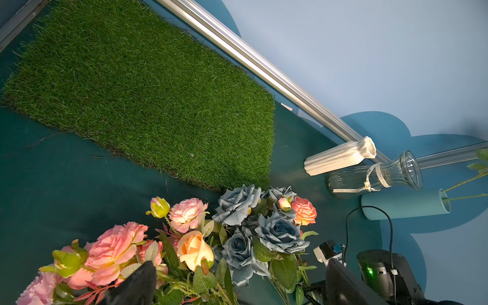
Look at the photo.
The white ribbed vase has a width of 5.6 centimeters.
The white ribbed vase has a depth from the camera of 42.6 centimeters.
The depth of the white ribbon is 47.2 centimeters.
